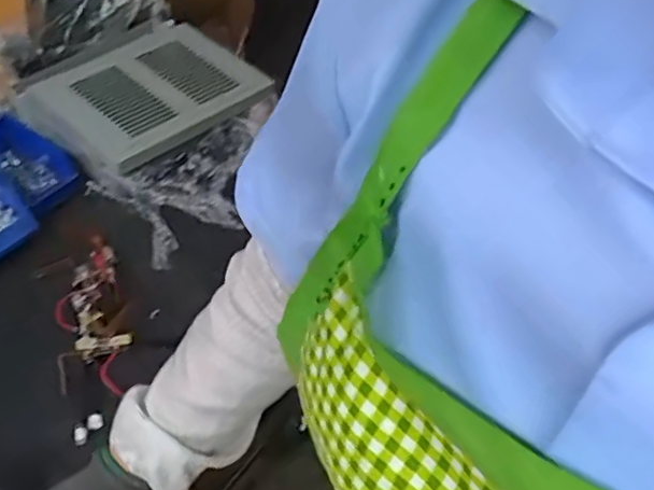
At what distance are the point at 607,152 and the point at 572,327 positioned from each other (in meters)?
0.05

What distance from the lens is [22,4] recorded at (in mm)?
1181

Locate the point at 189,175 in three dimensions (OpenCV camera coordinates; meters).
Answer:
(-0.208, -0.105, 0.936)

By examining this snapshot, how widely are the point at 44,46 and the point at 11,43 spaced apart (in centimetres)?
5.7

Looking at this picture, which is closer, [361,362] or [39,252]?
[361,362]

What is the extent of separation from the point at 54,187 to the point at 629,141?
2.895 feet

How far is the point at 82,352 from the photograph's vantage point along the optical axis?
0.71m

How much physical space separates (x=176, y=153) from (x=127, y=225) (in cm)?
13.4

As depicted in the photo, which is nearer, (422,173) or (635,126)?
(635,126)

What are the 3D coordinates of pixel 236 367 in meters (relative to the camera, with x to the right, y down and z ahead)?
(-0.068, 0.092, 0.461)

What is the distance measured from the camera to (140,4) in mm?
1172

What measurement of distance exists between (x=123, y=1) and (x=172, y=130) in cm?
35.9

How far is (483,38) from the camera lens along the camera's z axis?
0.22 meters

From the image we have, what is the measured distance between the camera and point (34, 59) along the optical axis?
41.74 inches

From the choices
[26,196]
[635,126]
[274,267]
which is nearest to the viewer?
[635,126]

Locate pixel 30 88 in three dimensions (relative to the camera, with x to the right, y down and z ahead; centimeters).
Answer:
(-47.4, -25.0, 97.0)

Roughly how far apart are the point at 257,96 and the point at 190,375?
670mm

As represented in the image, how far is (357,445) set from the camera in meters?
0.24

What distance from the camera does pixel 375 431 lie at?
0.24 metres

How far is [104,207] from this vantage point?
35.95 inches

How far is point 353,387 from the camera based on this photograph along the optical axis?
0.793ft

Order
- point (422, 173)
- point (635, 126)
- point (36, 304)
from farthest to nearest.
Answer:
1. point (36, 304)
2. point (422, 173)
3. point (635, 126)

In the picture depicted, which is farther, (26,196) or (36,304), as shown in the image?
(26,196)
